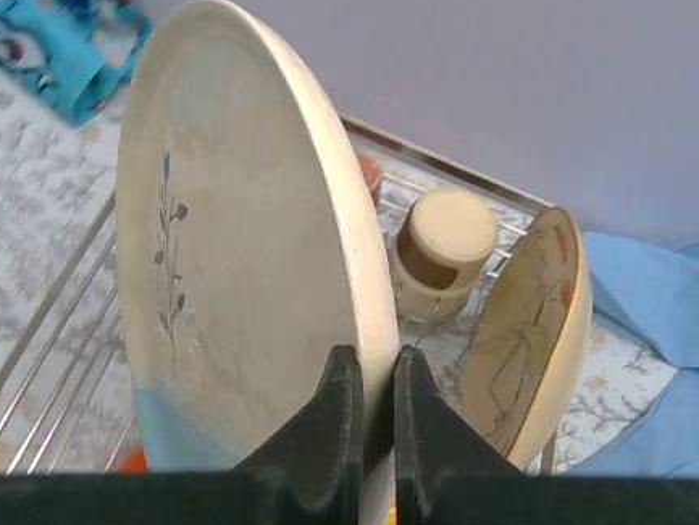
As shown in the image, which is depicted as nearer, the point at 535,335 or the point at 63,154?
the point at 535,335

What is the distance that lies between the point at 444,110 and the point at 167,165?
14.58 inches

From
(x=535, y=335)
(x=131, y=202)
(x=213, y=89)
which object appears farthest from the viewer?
(x=535, y=335)

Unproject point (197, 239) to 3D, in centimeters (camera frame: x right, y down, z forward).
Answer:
(-5.3, -0.8, 22.8)

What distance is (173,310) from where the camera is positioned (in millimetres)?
252

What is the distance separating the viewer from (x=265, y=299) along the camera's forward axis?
192 millimetres

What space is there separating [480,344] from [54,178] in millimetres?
358

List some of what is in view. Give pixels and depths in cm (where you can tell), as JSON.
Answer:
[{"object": "cream-and-light-blue plate", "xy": [236, 226], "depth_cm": 20.4}, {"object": "upright tan floral plate", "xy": [538, 323]}, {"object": "wire dish rack", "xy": [42, 356]}, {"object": "pale mug", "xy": [444, 251], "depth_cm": 42.7}]

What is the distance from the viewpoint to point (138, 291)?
0.908 ft

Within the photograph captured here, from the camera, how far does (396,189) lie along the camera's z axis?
587mm

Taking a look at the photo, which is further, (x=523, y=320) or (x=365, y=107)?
(x=365, y=107)

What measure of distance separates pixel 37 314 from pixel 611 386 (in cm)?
46.2

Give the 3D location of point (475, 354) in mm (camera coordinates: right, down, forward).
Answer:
(100, 73, 497)

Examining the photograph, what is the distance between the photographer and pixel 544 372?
313 millimetres

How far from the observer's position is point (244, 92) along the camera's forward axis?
0.629 feet

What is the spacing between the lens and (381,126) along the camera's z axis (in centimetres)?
60.4

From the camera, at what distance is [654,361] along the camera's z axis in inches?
22.22

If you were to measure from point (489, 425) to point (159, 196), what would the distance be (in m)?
0.262
